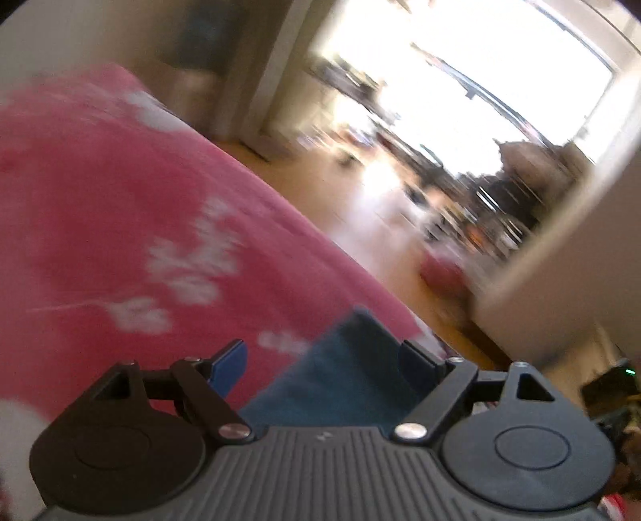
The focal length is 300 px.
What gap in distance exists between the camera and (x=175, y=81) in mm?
1059

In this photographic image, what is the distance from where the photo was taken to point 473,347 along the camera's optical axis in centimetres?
127.6

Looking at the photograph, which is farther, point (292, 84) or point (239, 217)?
point (292, 84)

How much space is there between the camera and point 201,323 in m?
0.212

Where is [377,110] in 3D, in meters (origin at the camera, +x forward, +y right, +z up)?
(1.424, 0.290, 0.890)

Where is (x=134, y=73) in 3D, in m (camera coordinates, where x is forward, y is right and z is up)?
(1.028, -0.947, 1.020)

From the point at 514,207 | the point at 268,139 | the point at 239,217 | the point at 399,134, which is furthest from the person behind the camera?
the point at 399,134

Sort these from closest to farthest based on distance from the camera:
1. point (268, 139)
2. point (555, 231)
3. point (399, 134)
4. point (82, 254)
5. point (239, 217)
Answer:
point (82, 254) → point (239, 217) → point (555, 231) → point (268, 139) → point (399, 134)

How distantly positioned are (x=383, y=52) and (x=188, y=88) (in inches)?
53.39

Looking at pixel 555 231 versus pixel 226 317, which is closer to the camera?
pixel 226 317

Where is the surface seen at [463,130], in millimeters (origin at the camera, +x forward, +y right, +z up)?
(2182, 1212, 1263)

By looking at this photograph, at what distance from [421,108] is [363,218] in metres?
1.531

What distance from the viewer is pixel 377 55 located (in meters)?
1.642

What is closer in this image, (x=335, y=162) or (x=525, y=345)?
(x=525, y=345)

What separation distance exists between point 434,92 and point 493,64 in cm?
62.3

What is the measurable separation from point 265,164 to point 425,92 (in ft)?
5.667

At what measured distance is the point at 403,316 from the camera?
0.334m

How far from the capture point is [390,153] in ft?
8.069

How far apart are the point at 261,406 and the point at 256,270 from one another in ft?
0.468

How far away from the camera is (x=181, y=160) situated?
32.6 cm

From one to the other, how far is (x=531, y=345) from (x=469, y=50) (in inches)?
91.45

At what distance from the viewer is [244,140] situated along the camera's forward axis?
1486 millimetres

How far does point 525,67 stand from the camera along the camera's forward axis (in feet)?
5.212
